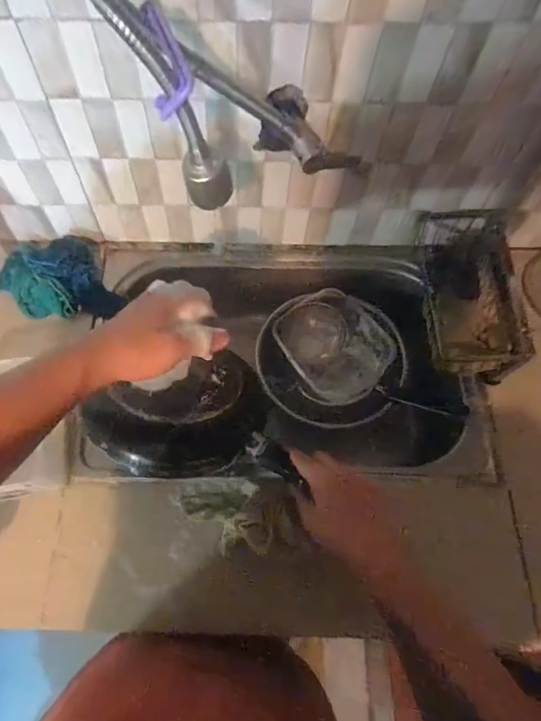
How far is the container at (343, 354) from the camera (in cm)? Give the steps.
Edges: (311, 294), (368, 395)
Real size ≈ 20.1 cm
Size in pixels = sqrt((368 - 311)^2 + (395 - 294)^2) = 116 px
Focal length ≈ 400 px
Distance from the camera = focal length * real size / size in pixels = 400 * 20.1 / 116 = 69.3 cm
